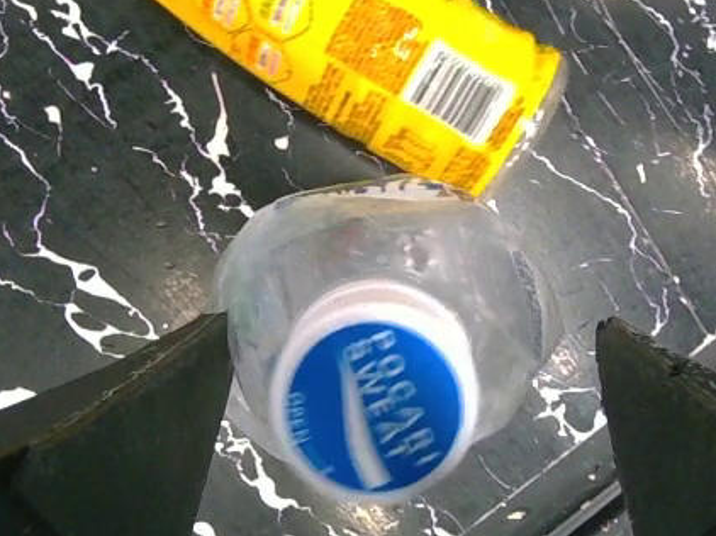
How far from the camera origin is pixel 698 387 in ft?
0.320

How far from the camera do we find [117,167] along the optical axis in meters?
0.279

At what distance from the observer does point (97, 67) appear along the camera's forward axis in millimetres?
272

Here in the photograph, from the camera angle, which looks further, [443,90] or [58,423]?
[443,90]

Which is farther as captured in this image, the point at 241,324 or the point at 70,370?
the point at 70,370

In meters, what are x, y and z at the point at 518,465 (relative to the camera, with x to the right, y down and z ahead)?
(0.077, 0.094, 0.314)

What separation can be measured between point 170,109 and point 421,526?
219mm

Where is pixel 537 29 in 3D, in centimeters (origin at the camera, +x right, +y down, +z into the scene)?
(7.9, -10.5, 28.2)

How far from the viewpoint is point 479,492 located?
0.314 metres

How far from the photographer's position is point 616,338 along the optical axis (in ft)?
0.432

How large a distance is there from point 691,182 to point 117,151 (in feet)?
0.841

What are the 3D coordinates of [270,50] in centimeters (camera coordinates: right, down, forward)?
(-2.9, -7.4, 22.4)

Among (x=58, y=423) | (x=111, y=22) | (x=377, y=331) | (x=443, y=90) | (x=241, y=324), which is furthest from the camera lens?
(x=111, y=22)

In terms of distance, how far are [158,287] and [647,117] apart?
23.0 centimetres

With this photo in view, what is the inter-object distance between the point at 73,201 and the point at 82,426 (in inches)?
8.36

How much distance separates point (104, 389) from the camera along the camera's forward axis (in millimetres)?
103

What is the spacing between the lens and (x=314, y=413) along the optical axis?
11.7cm

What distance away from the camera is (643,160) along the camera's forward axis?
0.295 m

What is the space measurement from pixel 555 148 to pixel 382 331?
0.208m

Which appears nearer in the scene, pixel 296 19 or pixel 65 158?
pixel 296 19

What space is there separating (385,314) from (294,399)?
0.022m

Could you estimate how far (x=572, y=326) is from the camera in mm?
305

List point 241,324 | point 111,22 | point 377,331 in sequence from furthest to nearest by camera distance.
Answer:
point 111,22 → point 241,324 → point 377,331
